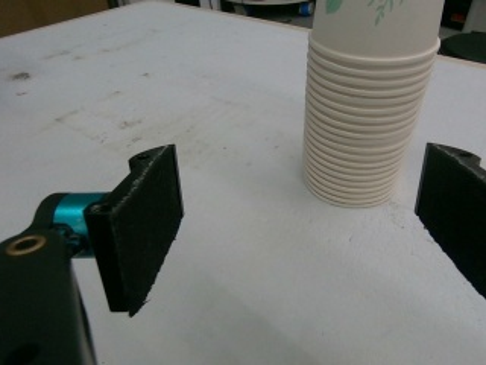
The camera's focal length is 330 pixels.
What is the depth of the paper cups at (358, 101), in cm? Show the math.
Real span ≈ 6.6 cm
Edges: (305, 99), (419, 104)
Span in the image = sqrt((419 - 305)^2 + (104 - 99)^2) = 114 px
Depth = focal length * real span / span in the image = 330 * 6.6 / 114 = 19.1 cm
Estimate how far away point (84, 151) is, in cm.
28.6
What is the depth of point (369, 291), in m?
0.182
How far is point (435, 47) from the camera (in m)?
0.172
